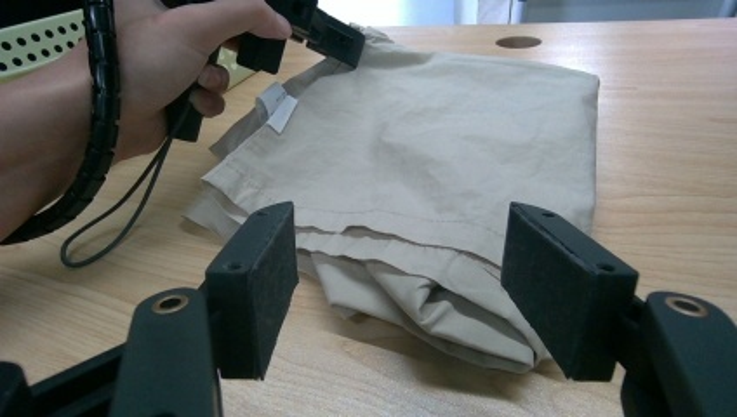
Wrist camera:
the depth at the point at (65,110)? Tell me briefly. 0.169 m.
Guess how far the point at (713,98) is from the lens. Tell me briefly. Its depth is about 0.278 m.
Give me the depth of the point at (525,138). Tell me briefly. 0.206 m.
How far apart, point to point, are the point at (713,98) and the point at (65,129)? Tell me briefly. Best guess: 0.411 m.
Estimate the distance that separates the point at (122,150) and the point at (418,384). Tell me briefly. 0.194 m
